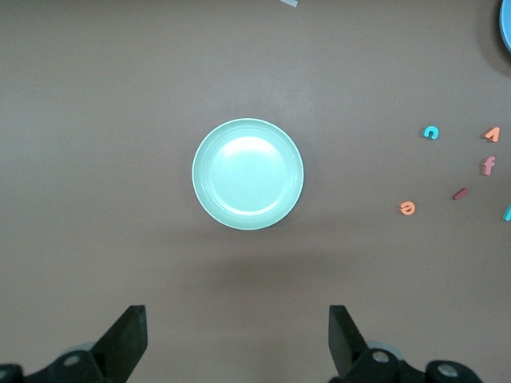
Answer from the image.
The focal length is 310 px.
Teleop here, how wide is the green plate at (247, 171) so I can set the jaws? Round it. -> About 20 cm
